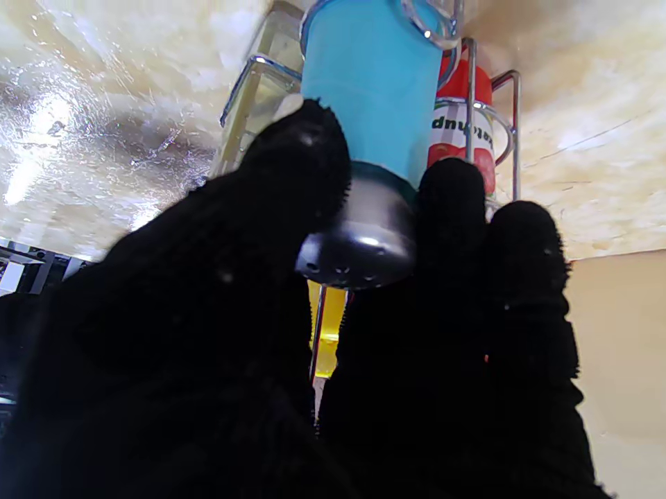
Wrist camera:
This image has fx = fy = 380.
* **depth to the point at x=637, y=56:** 14.8 cm
* **farther-by the point at x=61, y=244 vs the point at x=515, y=71:** 44.0 cm
* **the point at x=586, y=333 depth:** 33.4 cm
* **the point at x=588, y=405 depth:** 30.5 cm
* **Distance (the point at x=8, y=330, the point at x=515, y=71):** 29.2 cm
* **nearer the camera, the point at x=8, y=330 or the point at x=645, y=392:** the point at x=8, y=330
